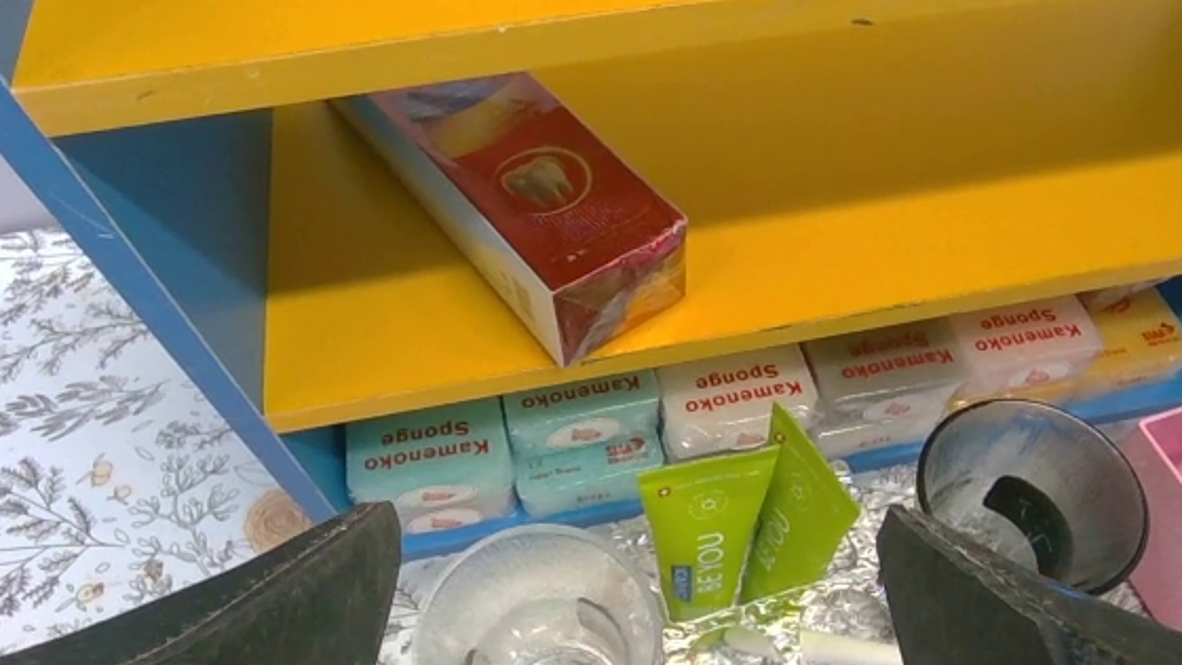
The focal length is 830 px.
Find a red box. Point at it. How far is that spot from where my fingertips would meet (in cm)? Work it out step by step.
Where the fingertips would meet: at (640, 525), depth ≈ 14.9 cm
Red box: at (518, 207), depth ≈ 27.9 cm
Forward = object depth - fingertip depth = 27.9 - 14.9 = 13.0 cm
Right of the fingertips ≈ -4.2 cm
Down from the fingertips ≈ -9.1 cm
Straight-line distance = √(forward² + right² + down²) = √(13.0² + (-4.2)² + (-9.1)²) = 16.4 cm
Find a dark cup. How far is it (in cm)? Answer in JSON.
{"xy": [1031, 492], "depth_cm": 34.9}
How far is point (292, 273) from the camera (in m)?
0.316
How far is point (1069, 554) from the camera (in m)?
0.332
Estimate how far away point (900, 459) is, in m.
0.429
